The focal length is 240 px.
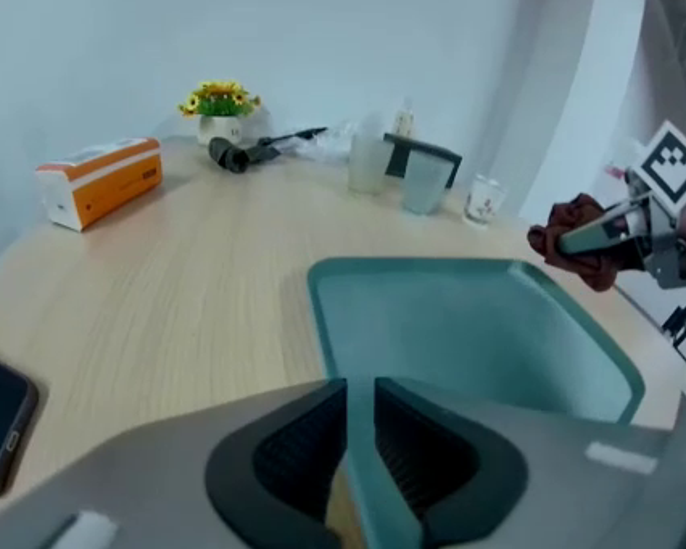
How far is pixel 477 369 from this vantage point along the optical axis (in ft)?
0.551

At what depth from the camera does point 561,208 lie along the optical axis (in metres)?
0.228

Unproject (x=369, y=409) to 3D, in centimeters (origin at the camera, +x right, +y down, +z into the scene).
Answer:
(1.5, 8.1, 13.5)

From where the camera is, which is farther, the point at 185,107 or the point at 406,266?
the point at 185,107

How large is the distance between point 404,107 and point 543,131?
623 millimetres

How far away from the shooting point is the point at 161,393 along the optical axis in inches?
4.61

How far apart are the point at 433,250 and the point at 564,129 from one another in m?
1.013

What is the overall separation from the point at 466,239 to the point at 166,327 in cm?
40.4

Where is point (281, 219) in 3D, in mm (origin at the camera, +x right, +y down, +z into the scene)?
(-79, -69, 302)

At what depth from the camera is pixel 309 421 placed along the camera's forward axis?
3.24 inches

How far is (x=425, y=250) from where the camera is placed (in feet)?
1.012

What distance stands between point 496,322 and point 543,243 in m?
0.136

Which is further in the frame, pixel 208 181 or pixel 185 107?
pixel 185 107

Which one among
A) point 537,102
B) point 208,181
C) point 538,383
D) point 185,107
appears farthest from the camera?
point 537,102

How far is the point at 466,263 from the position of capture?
11.00 inches

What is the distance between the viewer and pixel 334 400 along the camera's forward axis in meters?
0.098

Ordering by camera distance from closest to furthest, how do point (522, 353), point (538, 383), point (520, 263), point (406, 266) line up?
point (538, 383) < point (522, 353) < point (406, 266) < point (520, 263)

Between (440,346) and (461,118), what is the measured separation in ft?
3.352

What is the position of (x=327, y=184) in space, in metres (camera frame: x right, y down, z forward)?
(-0.030, -0.172, 0.445)

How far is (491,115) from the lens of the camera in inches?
32.40

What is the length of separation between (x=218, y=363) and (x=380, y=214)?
0.311 metres

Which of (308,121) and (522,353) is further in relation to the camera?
(308,121)

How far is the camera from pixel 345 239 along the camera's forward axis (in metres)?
0.293
